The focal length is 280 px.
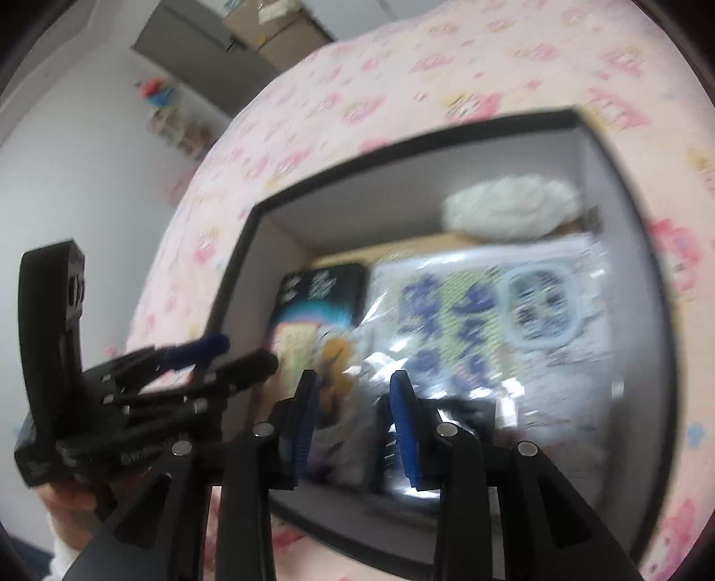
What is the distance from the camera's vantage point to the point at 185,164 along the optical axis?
1.874 meters

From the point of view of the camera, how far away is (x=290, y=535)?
0.577 feet

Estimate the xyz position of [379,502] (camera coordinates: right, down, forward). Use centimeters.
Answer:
(1.6, 12.5, 14.3)

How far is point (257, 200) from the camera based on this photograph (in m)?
0.464

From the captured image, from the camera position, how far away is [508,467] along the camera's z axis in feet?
0.200

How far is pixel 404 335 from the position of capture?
186 mm

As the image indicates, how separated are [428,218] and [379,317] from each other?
0.309 feet

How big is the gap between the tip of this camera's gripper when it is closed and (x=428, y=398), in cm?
5.6

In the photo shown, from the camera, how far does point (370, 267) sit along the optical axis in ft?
0.742

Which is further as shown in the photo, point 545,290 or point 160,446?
point 545,290

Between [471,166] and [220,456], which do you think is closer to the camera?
[220,456]

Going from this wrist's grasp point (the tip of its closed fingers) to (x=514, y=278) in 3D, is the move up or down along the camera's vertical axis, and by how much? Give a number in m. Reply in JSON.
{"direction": "up", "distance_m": 0.053}

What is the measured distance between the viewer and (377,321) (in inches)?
7.97

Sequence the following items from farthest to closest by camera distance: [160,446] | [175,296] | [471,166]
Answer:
[175,296], [471,166], [160,446]

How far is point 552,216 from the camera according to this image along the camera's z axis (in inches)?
5.22

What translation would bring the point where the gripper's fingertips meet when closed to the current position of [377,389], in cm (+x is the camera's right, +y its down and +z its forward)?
(1.5, 1.9, 4.9)

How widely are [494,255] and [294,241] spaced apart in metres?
0.213

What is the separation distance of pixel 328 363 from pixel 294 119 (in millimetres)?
609

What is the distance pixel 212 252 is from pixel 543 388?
54.6 cm

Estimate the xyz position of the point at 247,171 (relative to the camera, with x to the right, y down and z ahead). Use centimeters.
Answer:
(-25.7, -32.5, 57.5)

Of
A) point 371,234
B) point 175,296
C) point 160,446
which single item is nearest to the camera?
point 160,446

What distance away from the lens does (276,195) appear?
0.796 feet

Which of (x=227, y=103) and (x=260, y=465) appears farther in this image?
(x=227, y=103)

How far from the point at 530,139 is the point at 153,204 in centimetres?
244.1

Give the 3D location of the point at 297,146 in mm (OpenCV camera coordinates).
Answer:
(-108, -306, 461)

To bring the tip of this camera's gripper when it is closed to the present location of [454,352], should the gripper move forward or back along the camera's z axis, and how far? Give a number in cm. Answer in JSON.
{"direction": "forward", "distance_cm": 3.1}

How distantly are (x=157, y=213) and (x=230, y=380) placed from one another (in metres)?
2.347
